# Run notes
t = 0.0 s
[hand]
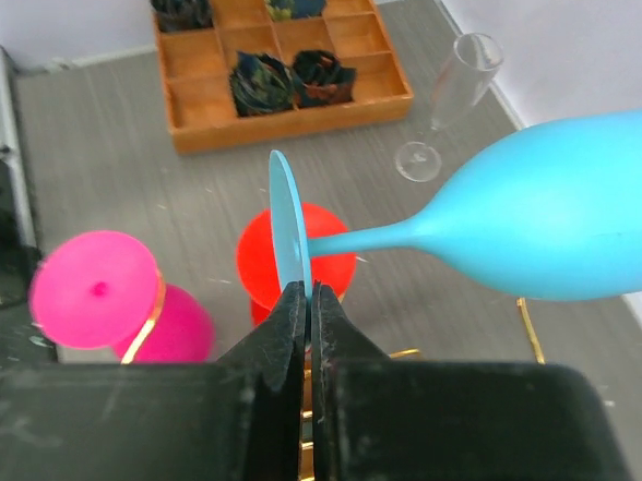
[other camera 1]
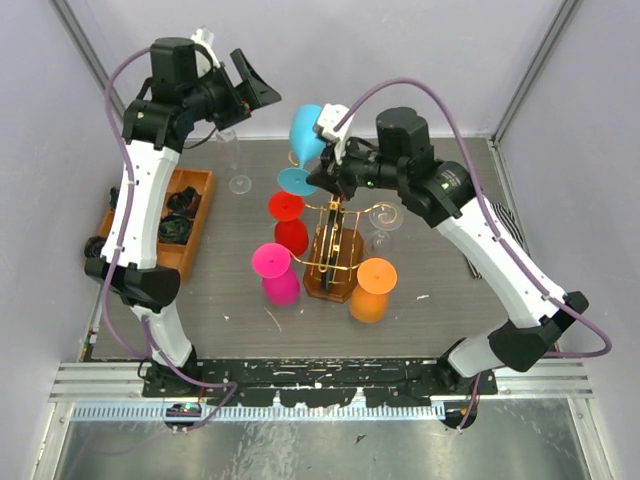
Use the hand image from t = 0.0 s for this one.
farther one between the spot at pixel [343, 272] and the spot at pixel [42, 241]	the spot at pixel [42, 241]
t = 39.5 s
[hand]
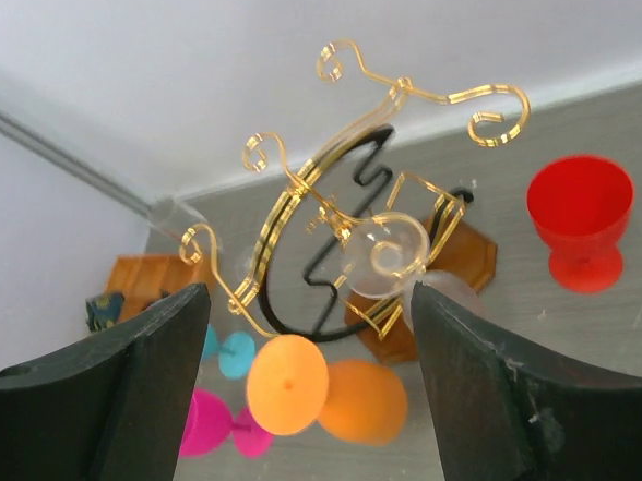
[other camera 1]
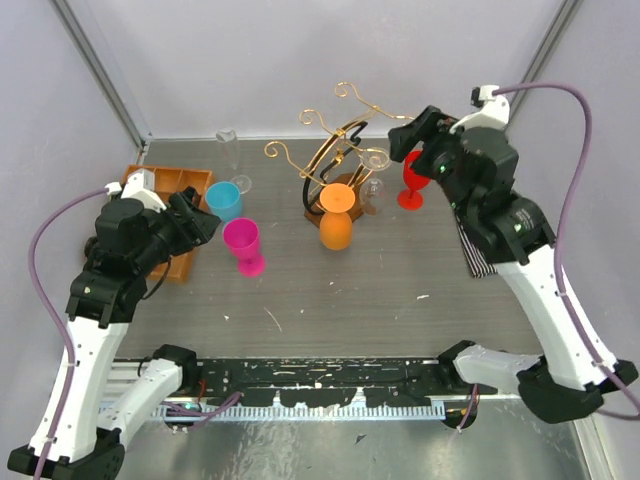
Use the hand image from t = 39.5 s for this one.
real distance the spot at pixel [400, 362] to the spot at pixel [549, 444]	51.2 cm
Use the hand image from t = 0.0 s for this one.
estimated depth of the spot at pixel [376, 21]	67.9 cm
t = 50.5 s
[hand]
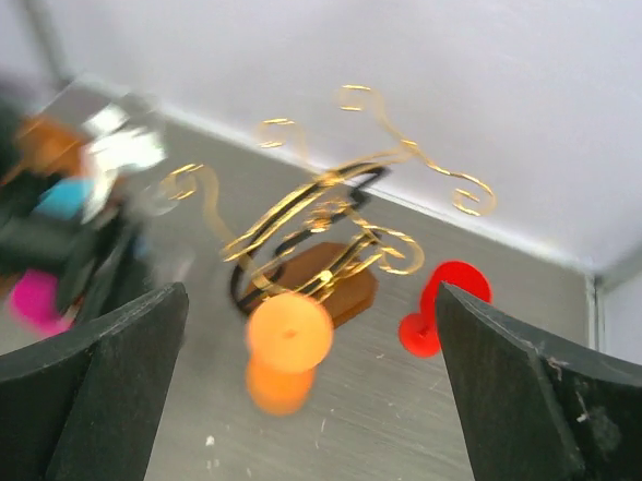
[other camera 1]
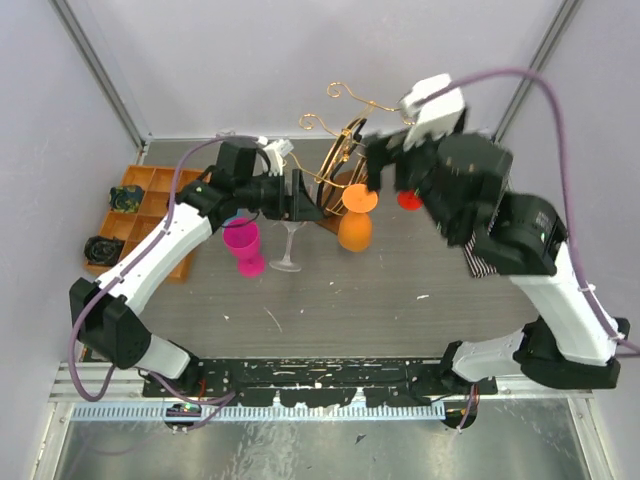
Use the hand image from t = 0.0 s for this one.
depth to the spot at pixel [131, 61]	65.2 cm
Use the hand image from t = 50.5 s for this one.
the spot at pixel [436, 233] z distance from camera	81.3 cm
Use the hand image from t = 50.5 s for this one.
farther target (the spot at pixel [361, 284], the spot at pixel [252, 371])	the spot at pixel [361, 284]
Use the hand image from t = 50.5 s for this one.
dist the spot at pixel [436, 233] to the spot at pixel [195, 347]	47.4 cm
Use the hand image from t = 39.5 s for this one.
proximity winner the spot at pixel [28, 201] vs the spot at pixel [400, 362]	the spot at pixel [400, 362]
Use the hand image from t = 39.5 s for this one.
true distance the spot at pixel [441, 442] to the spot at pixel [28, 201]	91.0 cm
